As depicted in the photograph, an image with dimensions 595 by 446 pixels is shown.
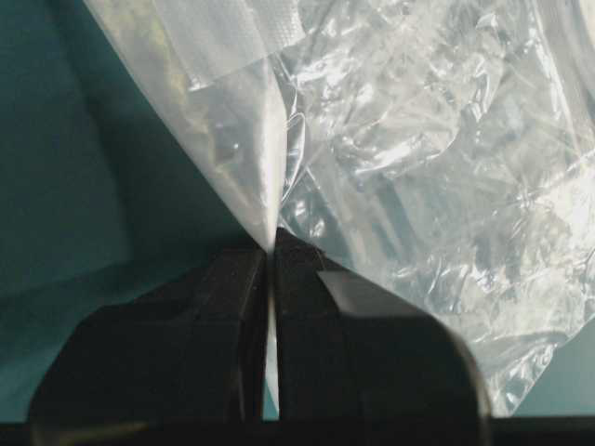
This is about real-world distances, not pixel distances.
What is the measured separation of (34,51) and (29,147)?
1.8cm

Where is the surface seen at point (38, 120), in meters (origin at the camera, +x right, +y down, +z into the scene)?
(-0.046, -0.018, 0.109)

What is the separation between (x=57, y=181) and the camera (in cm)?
11.2

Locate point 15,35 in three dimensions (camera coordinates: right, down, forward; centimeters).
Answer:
(-4.9, -3.3, 10.5)

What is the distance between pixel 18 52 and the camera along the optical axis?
0.106m

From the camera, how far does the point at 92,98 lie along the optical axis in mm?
115

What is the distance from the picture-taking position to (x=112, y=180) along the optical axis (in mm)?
119

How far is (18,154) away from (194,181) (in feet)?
0.144

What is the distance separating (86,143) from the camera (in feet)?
0.378

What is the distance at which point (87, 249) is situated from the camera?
11.7cm

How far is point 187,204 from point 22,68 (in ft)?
0.138

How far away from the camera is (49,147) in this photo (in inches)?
4.37

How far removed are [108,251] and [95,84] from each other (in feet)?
0.109

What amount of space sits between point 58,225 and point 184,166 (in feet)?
0.116

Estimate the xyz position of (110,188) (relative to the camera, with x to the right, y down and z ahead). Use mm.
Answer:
(-36, -6, 119)

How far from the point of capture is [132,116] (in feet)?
0.396

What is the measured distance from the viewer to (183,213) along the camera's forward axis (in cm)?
12.9
